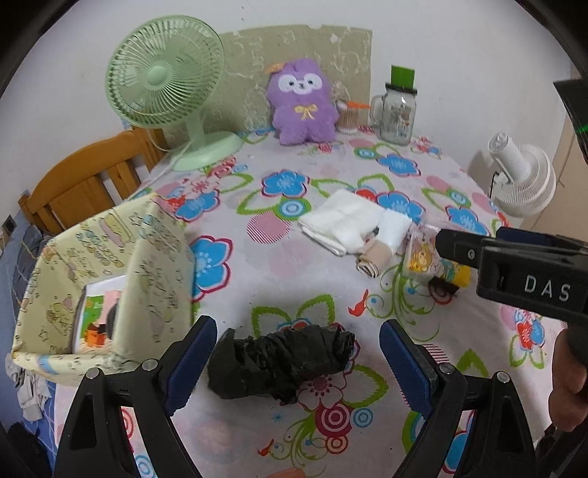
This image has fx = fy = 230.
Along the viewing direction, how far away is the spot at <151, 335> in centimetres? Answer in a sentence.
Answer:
The estimated depth of the spot at <151, 335> from the camera is 11.5 cm.
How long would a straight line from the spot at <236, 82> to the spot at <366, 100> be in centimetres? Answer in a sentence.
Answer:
The straight-line distance between the spot at <236, 82> and the spot at <366, 100> is 33.1 cm.
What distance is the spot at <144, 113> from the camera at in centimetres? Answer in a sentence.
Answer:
From where the picture was taken, the spot at <144, 113> is about 25.4 cm away.
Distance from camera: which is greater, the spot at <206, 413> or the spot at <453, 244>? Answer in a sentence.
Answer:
In terms of distance to the camera, between the spot at <206, 413> and the spot at <453, 244> the larger belongs to the spot at <206, 413>.
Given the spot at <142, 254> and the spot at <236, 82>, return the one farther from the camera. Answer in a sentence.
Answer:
Between the spot at <142, 254> and the spot at <236, 82>, the object deeper in the scene is the spot at <236, 82>.
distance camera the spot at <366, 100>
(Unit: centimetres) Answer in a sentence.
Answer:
The spot at <366, 100> has a depth from the camera of 46.3 cm.
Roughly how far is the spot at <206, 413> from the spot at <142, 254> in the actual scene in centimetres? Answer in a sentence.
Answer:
The Euclidean distance from the spot at <206, 413> to the spot at <142, 254> measures 13.2 cm.
